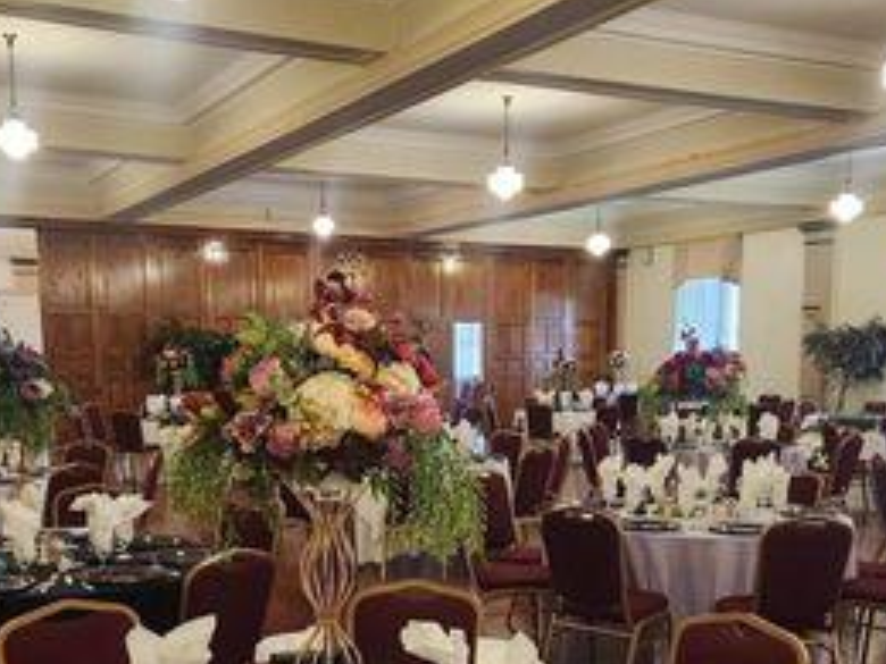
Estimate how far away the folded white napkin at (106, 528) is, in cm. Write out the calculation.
Edge pixels: (71, 506), (149, 506)
True size ≈ 32.2 cm
Size in the image = 149 - 71 = 78 px
Focal length ≈ 1140 px
Depth = focal length * true size / size in the image = 1140 * 32.2 / 78 = 470.6 cm
